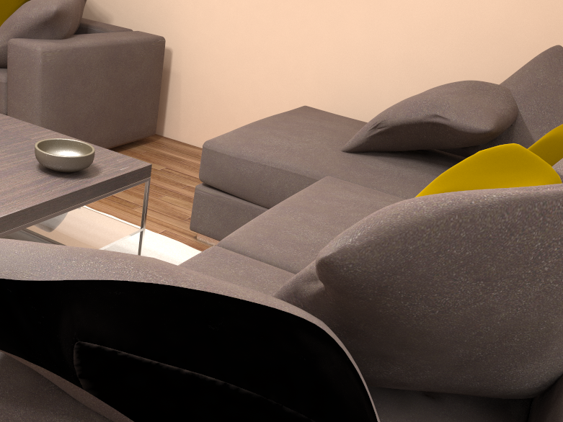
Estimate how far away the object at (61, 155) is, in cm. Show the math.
Edges: (34, 151), (94, 155)
Actual size ~ 22.6 cm
Size in the image = sqrt((94 - 34)**2 + (155 - 151)**2) = 60 px
Focal length ~ 640 px
Depth = focal length * actual size / size in the image = 640 * 22.6 / 60 = 241.1 cm
